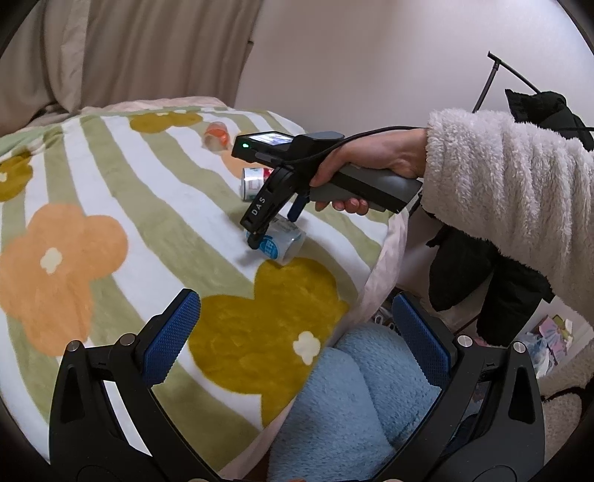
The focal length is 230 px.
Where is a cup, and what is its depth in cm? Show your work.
Pixel: (283, 244)
Edges: (269, 258), (293, 223)
Size in the image = √((293 − 269)² + (258 − 223)²) = 42 px
Physical size ≈ 6.2 cm
Distance = focal length × physical size ÷ size in the image = 230 × 6.2 ÷ 42 = 34.0 cm
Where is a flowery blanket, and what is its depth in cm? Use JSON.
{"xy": [111, 207], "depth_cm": 29.9}
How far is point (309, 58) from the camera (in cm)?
75.5
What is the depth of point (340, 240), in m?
0.438
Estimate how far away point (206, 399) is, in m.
0.177
